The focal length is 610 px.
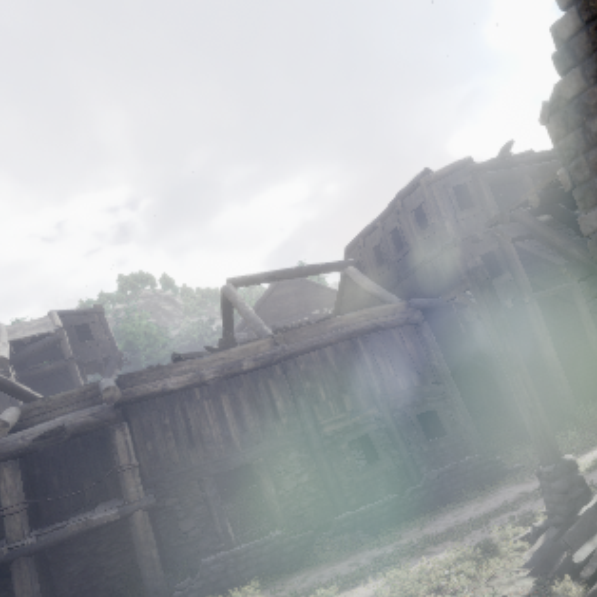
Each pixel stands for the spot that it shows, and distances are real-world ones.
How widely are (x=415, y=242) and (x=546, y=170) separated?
630 cm

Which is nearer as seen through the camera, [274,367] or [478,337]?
[274,367]

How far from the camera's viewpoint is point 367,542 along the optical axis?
43.6 ft

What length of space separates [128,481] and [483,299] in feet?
30.9

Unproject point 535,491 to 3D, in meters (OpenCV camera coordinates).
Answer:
(5.05, 4.13, 12.19)

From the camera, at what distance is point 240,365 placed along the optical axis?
18.3 meters

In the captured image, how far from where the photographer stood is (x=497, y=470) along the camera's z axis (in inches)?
620

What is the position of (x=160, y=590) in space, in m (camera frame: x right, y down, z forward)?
(-2.93, 6.52, 14.24)

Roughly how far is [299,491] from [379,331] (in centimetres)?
553

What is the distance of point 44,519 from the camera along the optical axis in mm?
16267

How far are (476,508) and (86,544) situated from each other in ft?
32.1

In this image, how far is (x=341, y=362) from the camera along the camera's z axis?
1906 cm

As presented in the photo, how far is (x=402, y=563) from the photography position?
10749mm

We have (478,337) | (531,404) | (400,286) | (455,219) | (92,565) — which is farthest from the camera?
(400,286)

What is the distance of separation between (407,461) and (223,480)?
10522 millimetres

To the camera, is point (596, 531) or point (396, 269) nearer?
point (596, 531)

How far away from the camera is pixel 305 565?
1335 centimetres

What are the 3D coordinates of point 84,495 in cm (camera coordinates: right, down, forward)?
(-521, 501, 1661)

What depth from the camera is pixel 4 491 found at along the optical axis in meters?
14.3

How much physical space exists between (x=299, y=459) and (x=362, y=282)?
7.82 m

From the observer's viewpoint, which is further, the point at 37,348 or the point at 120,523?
the point at 37,348

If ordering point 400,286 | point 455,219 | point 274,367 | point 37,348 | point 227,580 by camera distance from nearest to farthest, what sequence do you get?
point 227,580, point 274,367, point 455,219, point 400,286, point 37,348

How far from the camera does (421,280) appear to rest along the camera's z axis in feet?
79.6
